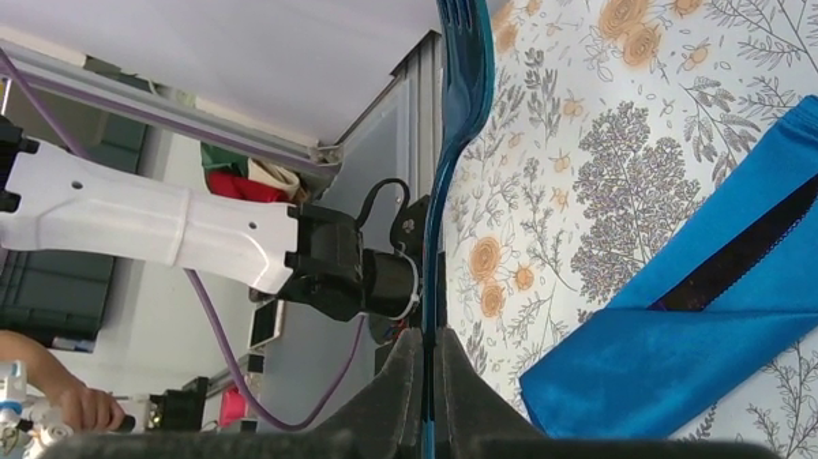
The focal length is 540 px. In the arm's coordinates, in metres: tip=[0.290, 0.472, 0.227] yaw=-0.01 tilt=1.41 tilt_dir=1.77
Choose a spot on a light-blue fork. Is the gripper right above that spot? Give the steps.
Light-blue fork: pixel (468, 72)
Where the gripper would land: (766, 416)
Error right in the image ≈ 0.061 m (measured in the arm's xy plane; from this camera angle, the point appears left of the landing spot)
Error up in the image ≈ 0.027 m
Image right, in the arm's axes = (cos(yaw), sin(yaw)) = (cos(-0.01), sin(-0.01)) = (1.000, -0.010)
Image up, in the arm's axes = (-sin(yaw), cos(yaw)) = (0.010, 1.000)
Move = error right × image right + error up × image up = 0.061 × (1.000, -0.010) + 0.027 × (0.010, 1.000) = (0.061, 0.026) m
Goal = tip + move = (0.290, 0.472) + (0.061, 0.026) = (0.351, 0.498) m
Distance to move = √(0.061² + 0.026²) = 0.066 m
Lined up (within 0.02 m)? 0.066 ≥ 0.02, so no
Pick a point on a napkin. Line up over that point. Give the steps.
Napkin: pixel (637, 372)
Where the gripper would land: (766, 416)
Error right in the image ≈ -0.054 m
Error up in the image ≈ 0.029 m
Image right, in the arm's axes = (cos(yaw), sin(yaw)) = (cos(-0.01), sin(-0.01)) = (1.000, -0.010)
Image up, in the arm's axes = (-sin(yaw), cos(yaw)) = (0.010, 1.000)
Move = error right × image right + error up × image up = -0.054 × (1.000, -0.010) + 0.029 × (0.010, 1.000) = (-0.054, 0.030) m
Goal = tip + move = (0.290, 0.472) + (-0.054, 0.030) = (0.236, 0.502) m
Distance to move = √((-0.054)² + 0.030²) = 0.062 m
Lined up before the move (within 0.02 m)? 0.062 ≥ 0.02, so no
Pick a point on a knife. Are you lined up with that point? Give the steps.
Knife: pixel (753, 244)
Where the gripper would land: (766, 416)
Error right in the image ≈ 0.018 m (measured in the arm's xy plane; from this camera angle, the point appears left of the landing spot)
Error up in the image ≈ 0.084 m
Image right, in the arm's axes = (cos(yaw), sin(yaw)) = (cos(-0.01), sin(-0.01)) = (1.000, -0.010)
Image up, in the arm's axes = (-sin(yaw), cos(yaw)) = (0.010, 1.000)
Move = error right × image right + error up × image up = 0.018 × (1.000, -0.010) + 0.084 × (0.010, 1.000) = (0.019, 0.084) m
Goal = tip + move = (0.290, 0.472) + (0.019, 0.084) = (0.309, 0.556) m
Distance to move = √(0.019² + 0.084²) = 0.086 m
Lined up (within 0.02 m)? 0.086 ≥ 0.02, so no
